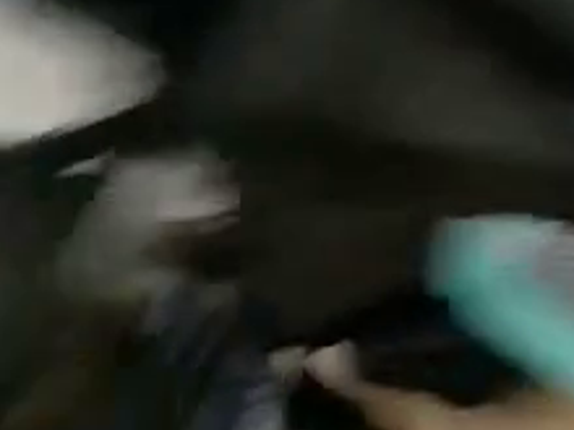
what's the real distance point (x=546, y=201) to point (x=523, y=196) 0.004m
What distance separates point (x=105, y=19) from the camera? 0.145m
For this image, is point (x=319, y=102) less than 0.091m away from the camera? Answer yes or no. No
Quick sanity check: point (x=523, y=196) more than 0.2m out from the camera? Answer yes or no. No
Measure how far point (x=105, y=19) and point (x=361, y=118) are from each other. 0.050m
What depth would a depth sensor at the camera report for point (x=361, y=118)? 0.123m
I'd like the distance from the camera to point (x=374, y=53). 0.124m
